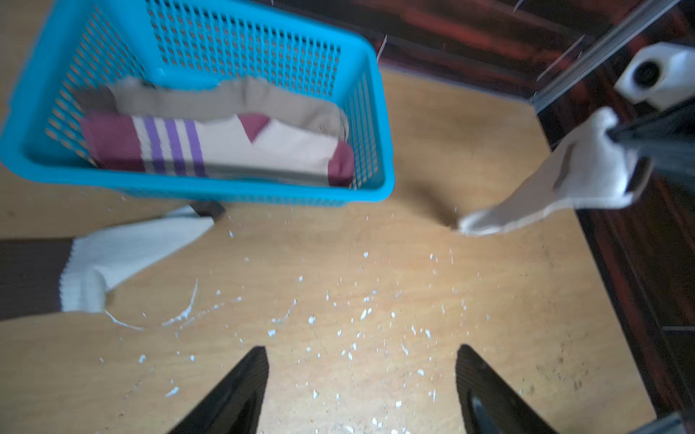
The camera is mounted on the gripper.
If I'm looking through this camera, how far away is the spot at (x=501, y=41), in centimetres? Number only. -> 55.2
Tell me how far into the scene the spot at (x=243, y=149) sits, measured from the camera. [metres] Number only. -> 0.331
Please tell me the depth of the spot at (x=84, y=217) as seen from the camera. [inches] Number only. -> 10.9
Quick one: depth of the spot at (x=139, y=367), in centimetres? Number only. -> 25.1
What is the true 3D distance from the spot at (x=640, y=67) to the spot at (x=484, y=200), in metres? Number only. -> 0.303
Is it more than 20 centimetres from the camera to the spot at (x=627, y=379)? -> yes
